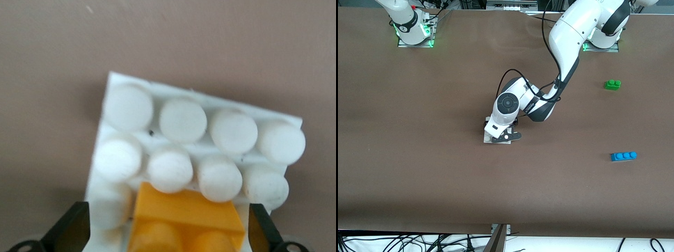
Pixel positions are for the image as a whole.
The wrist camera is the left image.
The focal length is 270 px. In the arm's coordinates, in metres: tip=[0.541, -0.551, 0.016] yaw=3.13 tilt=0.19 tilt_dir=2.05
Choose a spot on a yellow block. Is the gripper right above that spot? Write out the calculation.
Yellow block: at (185, 222)
Spot straight below the gripper: (170, 208)
Error right in the image: about 0.007 m
Error up in the image: about 0.004 m
Image right, in the arm's axes = (cos(yaw), sin(yaw)) = (cos(3.13), sin(3.13)) = (-1.000, 0.012)
Image up, in the arm's axes = (-sin(yaw), cos(yaw)) = (-0.012, -1.000)
Move = error right * image right + error up * image up = 0.007 * (-1.000, 0.012) + 0.004 * (-0.012, -1.000) = (-0.007, -0.004) m
New position = tip + move = (0.541, -0.551) + (-0.007, -0.004) = (0.534, -0.555) m
Length of the move = sqrt((-0.007)^2 + (-0.004)^2) = 0.008 m
Lined up (within 0.02 m)? 0.008 < 0.02, so yes
